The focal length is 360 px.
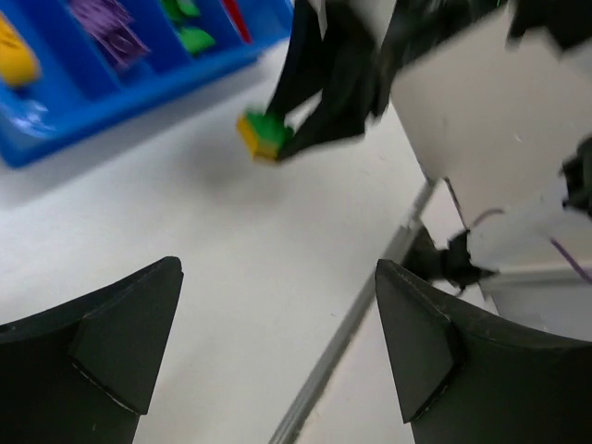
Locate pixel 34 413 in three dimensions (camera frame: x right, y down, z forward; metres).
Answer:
(-0.048, 0.035, 0.068)

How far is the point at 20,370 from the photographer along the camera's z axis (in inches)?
2.46

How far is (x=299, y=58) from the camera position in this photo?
0.27m

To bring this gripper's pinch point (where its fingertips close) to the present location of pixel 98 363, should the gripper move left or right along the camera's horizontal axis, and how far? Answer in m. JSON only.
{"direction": "left", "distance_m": 0.041}

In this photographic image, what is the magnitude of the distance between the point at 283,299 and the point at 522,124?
0.65 m

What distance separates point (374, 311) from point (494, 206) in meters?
0.50

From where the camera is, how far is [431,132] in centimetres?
86.4

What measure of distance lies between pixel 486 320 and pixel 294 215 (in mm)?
417

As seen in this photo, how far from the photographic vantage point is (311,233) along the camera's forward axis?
515mm

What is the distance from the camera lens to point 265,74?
19.85 inches

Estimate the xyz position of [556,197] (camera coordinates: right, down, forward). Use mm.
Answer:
(327, -34, 439)

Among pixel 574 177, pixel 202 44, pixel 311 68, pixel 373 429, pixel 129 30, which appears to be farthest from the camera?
pixel 373 429

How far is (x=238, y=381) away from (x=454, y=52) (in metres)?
0.75

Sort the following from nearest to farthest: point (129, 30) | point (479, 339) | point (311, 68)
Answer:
point (479, 339), point (311, 68), point (129, 30)

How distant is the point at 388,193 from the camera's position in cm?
69.4

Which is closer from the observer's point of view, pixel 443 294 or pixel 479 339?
pixel 479 339

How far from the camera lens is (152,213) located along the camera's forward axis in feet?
1.16

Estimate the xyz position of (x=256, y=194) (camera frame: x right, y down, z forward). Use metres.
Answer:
(-0.040, -0.038, 0.454)

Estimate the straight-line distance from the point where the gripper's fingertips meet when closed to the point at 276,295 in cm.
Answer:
30.7

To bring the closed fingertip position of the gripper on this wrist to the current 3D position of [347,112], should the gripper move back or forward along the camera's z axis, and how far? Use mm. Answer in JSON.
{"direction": "forward", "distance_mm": 129}

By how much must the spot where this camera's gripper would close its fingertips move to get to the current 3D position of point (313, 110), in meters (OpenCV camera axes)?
(0.024, -0.104, 0.126)

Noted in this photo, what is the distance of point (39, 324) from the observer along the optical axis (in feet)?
0.26

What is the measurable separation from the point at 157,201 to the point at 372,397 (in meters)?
0.42

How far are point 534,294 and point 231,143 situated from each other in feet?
3.01

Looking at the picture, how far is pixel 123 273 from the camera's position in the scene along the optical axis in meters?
0.32

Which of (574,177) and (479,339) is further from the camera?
(574,177)
